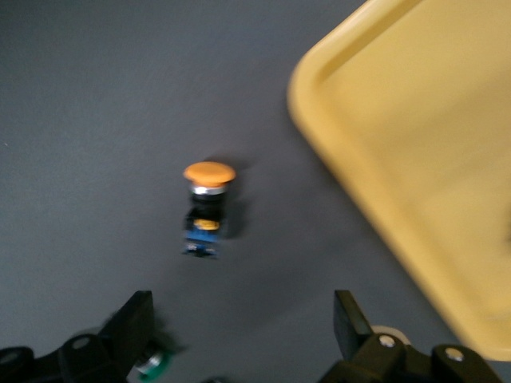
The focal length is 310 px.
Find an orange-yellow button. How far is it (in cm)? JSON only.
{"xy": [208, 175], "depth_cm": 24.8}
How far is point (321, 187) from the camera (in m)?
0.275
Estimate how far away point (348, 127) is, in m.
0.249
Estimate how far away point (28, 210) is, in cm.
30.5
